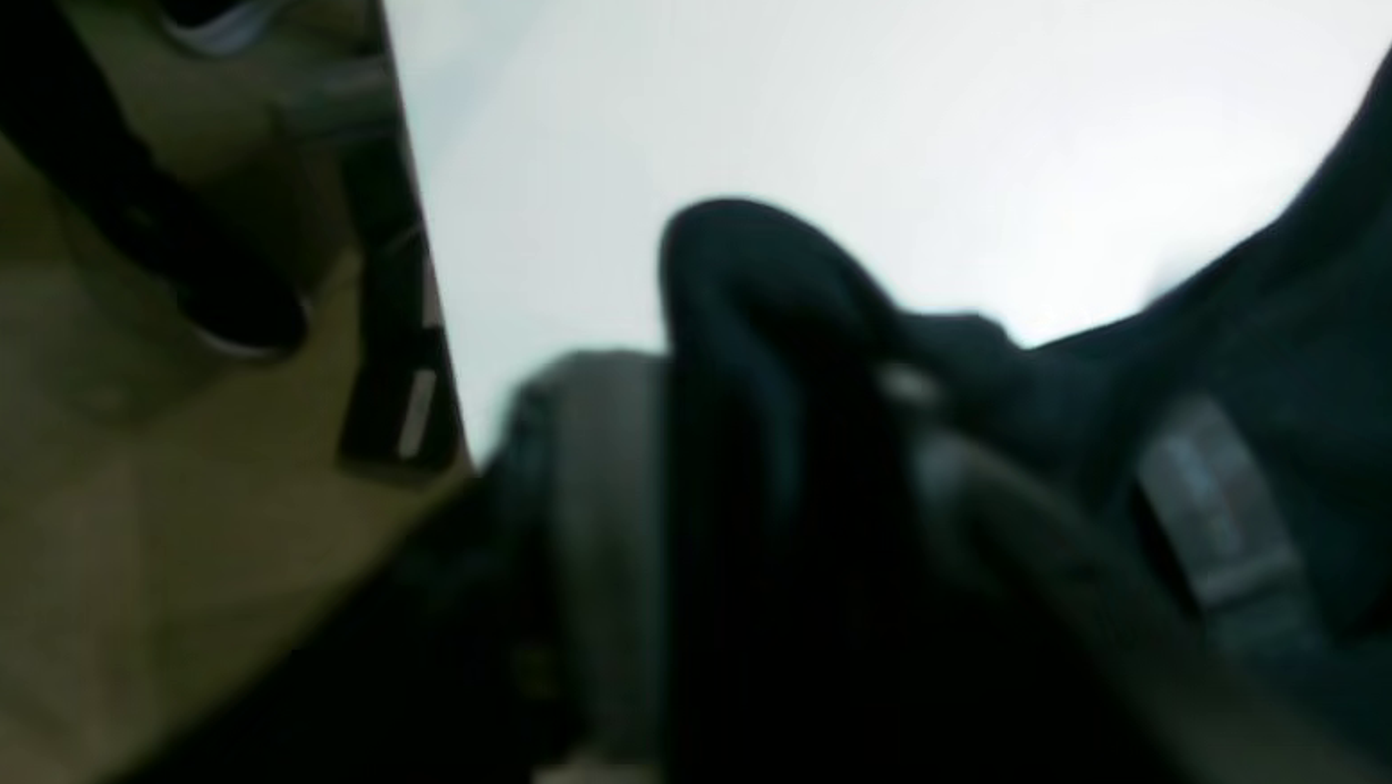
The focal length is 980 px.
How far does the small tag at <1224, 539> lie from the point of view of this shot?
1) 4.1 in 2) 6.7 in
2
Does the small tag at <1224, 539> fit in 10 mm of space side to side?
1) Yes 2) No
2
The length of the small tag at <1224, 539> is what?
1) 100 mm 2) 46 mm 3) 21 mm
2
